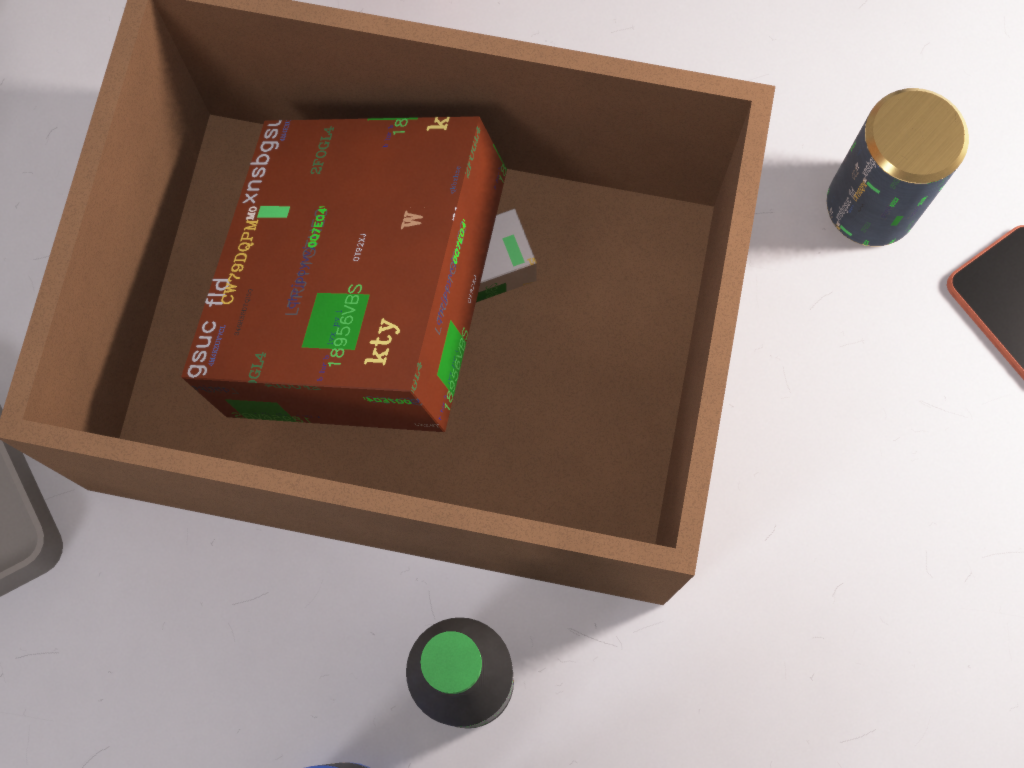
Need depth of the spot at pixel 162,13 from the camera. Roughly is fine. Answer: Roughly 86 centimeters.
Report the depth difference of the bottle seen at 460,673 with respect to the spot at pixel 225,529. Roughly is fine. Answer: Roughly -25 centimeters.
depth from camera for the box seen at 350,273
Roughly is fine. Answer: Roughly 84 centimeters.
